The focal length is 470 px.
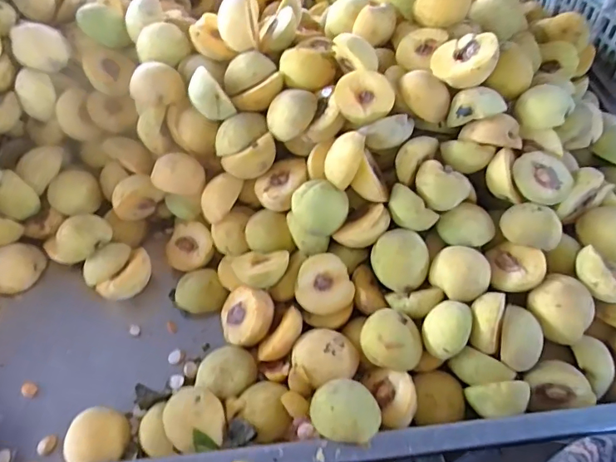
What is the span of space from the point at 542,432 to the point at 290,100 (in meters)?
0.402

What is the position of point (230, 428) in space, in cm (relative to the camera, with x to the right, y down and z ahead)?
(-7.0, 17.9, 42.6)

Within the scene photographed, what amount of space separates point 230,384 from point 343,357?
4.41 inches

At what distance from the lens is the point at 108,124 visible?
57.6 cm

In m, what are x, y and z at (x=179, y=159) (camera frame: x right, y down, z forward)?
(-0.145, -0.081, 0.531)

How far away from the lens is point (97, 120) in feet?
1.881

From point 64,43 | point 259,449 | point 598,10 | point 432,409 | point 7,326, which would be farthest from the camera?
point 598,10

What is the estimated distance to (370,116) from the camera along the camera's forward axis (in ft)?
1.596

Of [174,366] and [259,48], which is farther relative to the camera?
[259,48]

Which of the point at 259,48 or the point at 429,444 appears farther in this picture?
the point at 259,48

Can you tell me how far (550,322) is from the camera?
452 millimetres

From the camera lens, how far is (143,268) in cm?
52.2

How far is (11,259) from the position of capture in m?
0.527

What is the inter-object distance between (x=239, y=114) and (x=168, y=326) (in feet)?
0.822

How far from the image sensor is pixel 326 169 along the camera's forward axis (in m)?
0.499

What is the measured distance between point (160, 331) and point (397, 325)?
25.4cm

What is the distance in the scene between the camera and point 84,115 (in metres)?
0.578

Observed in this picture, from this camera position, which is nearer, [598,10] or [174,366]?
[174,366]

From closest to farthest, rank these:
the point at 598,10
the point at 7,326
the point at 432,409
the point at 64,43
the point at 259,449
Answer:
the point at 259,449, the point at 432,409, the point at 7,326, the point at 64,43, the point at 598,10

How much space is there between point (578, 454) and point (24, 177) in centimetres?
62.4

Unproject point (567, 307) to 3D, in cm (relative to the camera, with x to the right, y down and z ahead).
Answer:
(24.5, 7.2, 44.3)

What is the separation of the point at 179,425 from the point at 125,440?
0.056 meters

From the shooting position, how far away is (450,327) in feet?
1.445
